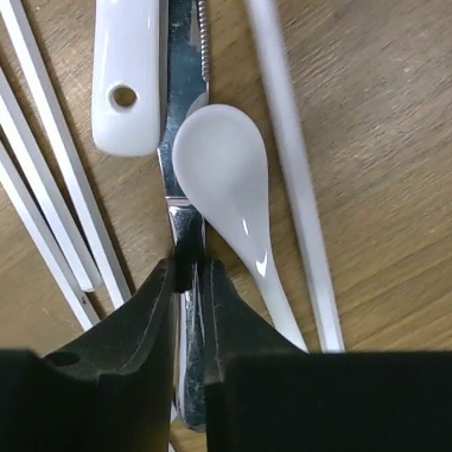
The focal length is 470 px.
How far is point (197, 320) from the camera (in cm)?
15.0
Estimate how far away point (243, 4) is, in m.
0.117
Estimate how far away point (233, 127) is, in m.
0.124
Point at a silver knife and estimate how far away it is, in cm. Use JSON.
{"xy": [186, 27], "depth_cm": 11.7}
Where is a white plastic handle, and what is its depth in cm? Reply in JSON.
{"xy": [126, 106], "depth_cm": 12.4}
